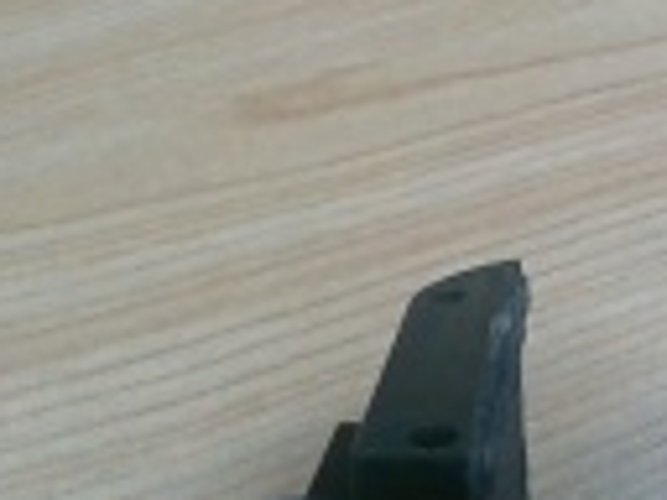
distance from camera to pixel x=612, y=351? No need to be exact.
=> Close to 5 inches.
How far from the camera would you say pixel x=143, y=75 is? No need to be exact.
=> It's roughly 7 inches from the lens.
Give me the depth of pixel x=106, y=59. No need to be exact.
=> Depth: 7 inches.
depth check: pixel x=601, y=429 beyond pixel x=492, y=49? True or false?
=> false
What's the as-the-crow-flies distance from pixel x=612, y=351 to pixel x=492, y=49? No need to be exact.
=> My estimate is 2 inches.
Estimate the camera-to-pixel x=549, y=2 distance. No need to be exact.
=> 7 inches from the camera.
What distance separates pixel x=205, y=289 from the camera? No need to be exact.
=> About 6 inches from the camera.
